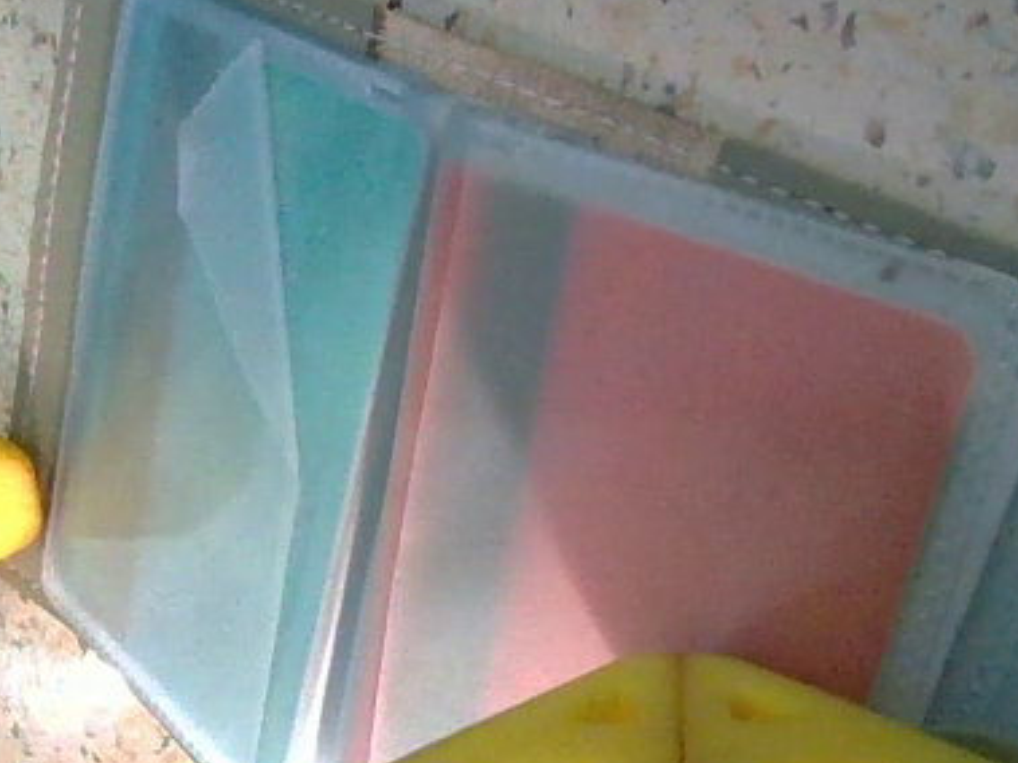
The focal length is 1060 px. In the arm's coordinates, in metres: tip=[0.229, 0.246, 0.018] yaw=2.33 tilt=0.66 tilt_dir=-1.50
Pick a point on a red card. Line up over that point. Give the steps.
Red card: at (721, 471)
Where the gripper would land: (743, 668)
Error right in the image ≈ 0.004 m
Error up in the image ≈ 0.021 m
Image right, in the arm's axes = (cos(yaw), sin(yaw)) = (cos(2.33), sin(2.33)) = (-0.688, 0.725)
Image up, in the arm's axes = (-sin(yaw), cos(yaw)) = (-0.725, -0.688)
Move = error right × image right + error up × image up = 0.004 × (-0.688, 0.725) + 0.021 × (-0.725, -0.688) = (-0.018, -0.012) m
New position = tip + move = (0.229, 0.246) + (-0.018, -0.012) = (0.211, 0.234) m
Distance to move = √((-0.018)² + (-0.012)²) = 0.022 m
Lined up before the move (within 0.02 m)? 0.022 ≥ 0.02, so no
